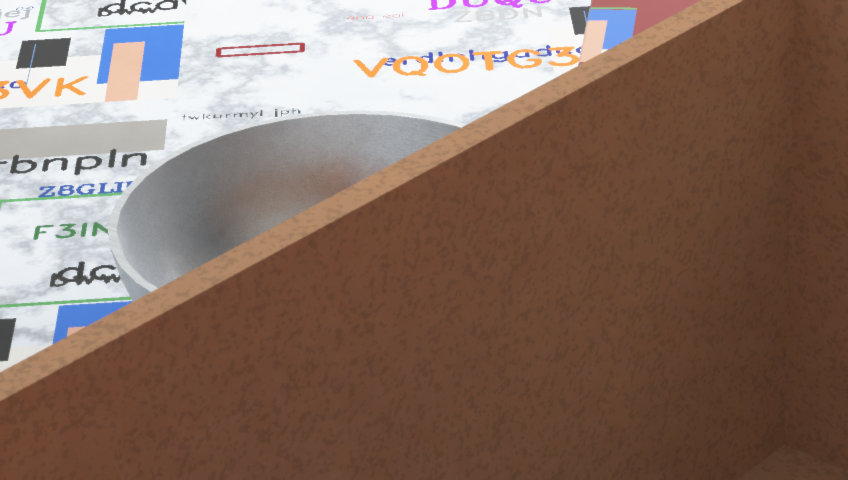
Point 541,218 lies at roughly 70.1cm from the camera.
The straight-line distance between point 469,40 and point 541,218 is 43.8cm.
The range from the camera to point 469,31 is 113.9cm.
